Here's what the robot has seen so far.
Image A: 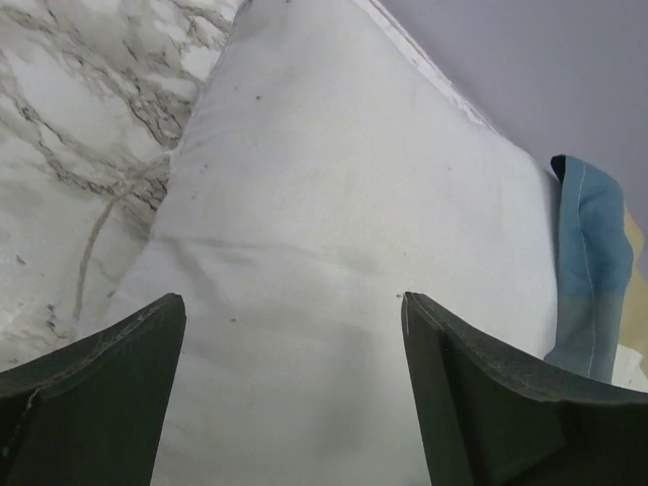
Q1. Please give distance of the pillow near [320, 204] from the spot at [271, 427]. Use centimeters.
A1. 9.1

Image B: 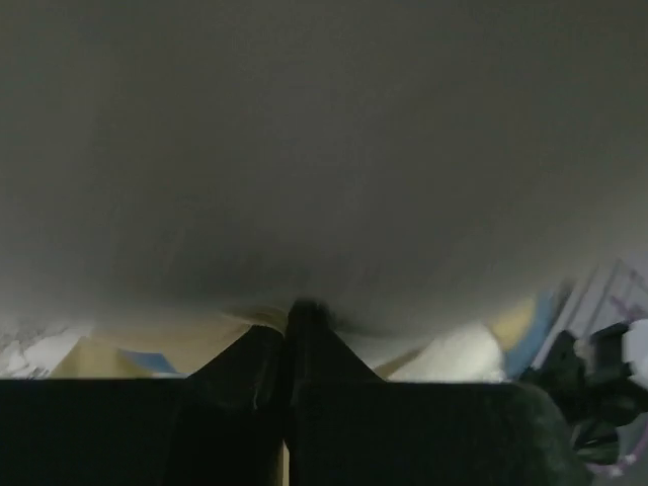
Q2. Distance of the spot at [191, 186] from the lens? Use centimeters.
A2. 11.4

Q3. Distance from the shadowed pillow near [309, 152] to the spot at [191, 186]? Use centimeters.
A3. 3.2

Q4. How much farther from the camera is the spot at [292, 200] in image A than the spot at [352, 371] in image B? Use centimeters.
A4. 10.3

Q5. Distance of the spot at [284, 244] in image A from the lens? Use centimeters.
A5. 17.8

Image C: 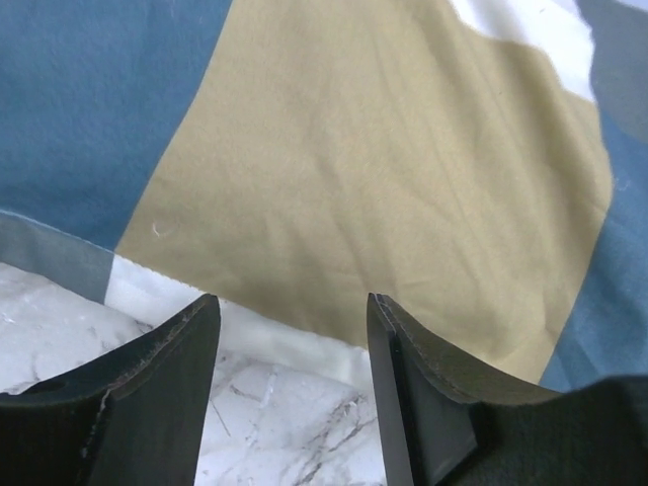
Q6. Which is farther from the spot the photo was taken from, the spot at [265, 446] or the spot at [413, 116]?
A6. spot at [265, 446]

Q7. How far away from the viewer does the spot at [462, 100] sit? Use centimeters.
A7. 19.4

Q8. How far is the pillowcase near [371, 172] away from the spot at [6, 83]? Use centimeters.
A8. 14.1

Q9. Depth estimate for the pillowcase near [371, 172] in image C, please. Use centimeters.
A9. 18.1

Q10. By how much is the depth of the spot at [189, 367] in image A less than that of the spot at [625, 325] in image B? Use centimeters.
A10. 29.8

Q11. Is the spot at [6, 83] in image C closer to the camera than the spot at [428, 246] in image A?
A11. Yes

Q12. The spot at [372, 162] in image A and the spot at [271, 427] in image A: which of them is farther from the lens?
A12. spot at [372, 162] in image A

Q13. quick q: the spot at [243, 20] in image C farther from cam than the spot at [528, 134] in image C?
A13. No

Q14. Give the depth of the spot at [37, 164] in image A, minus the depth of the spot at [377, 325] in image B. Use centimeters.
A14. 13.9

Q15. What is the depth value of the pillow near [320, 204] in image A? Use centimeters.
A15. 18.8

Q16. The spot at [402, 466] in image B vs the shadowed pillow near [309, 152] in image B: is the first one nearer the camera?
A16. Yes

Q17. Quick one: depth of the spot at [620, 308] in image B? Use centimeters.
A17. 67.0

